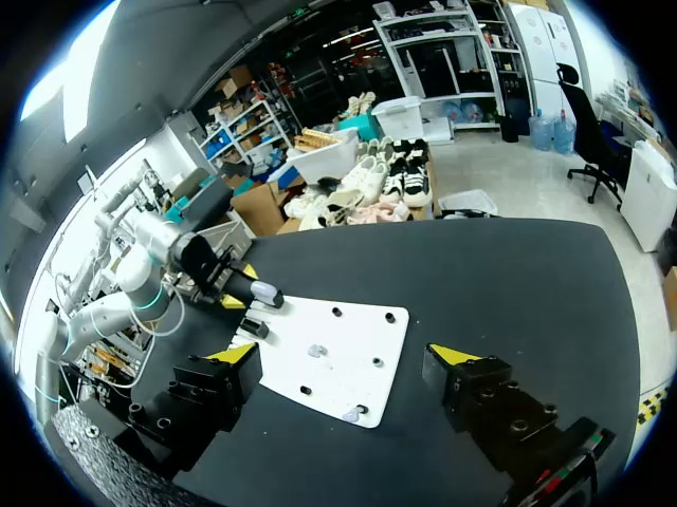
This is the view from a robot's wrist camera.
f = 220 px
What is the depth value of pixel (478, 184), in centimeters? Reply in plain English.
It's about 154cm away.
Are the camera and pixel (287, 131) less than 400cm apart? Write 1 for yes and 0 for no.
1
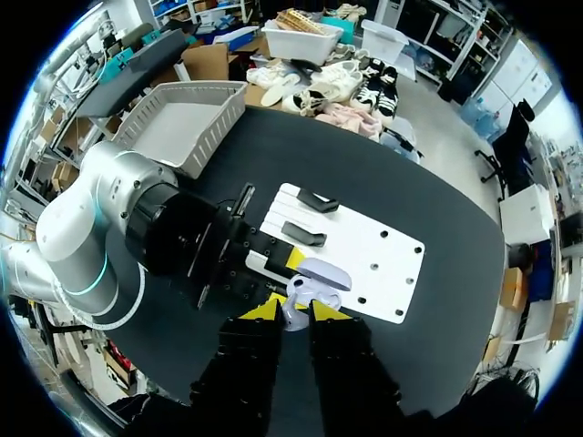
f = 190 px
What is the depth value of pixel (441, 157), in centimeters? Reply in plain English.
It's about 131cm away.
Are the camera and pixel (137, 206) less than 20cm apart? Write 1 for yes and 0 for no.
1
